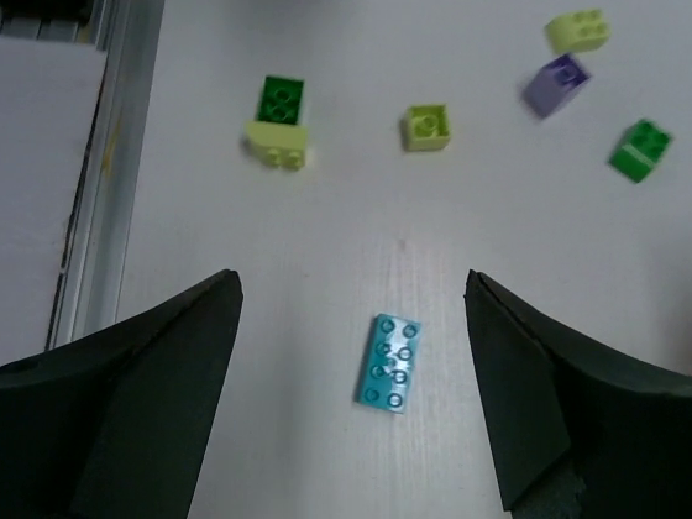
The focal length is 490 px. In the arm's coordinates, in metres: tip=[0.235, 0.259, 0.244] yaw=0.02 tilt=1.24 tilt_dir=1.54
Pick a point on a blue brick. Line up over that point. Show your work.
Blue brick: at (392, 349)
Spot straight below the gripper: (316, 354)
Error right in the image: about 0.052 m
Error up in the image: about 0.002 m
Image right, in the arm's axes = (cos(yaw), sin(yaw)) = (cos(0.02), sin(0.02)) = (1.000, 0.020)
Image up, in the arm's axes = (-sin(yaw), cos(yaw)) = (-0.020, 1.000)
Move = error right * image right + error up * image up = 0.052 * (1.000, 0.020) + 0.002 * (-0.020, 1.000) = (0.052, 0.003) m
Goal = tip + move = (0.235, 0.259) + (0.052, 0.003) = (0.287, 0.262) m
Length of the move = sqrt(0.052^2 + 0.003^2) = 0.052 m
Already lined up (within 0.02 m)? 0.052 >= 0.02, so no
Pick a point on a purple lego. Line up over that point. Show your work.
Purple lego: at (557, 83)
Spot straight below the gripper: (316, 354)
Error right in the image: about 0.184 m
Error up in the image: about 0.214 m
Image right, in the arm's axes = (cos(yaw), sin(yaw)) = (cos(0.02), sin(0.02)) = (1.000, 0.020)
Image up, in the arm's axes = (-sin(yaw), cos(yaw)) = (-0.020, 1.000)
Move = error right * image right + error up * image up = 0.184 * (1.000, 0.020) + 0.214 * (-0.020, 1.000) = (0.180, 0.218) m
Goal = tip + move = (0.235, 0.259) + (0.180, 0.218) = (0.415, 0.477) m
Length of the move = sqrt(0.180^2 + 0.218^2) = 0.283 m
Already lined up (within 0.02 m)? 0.283 >= 0.02, so no
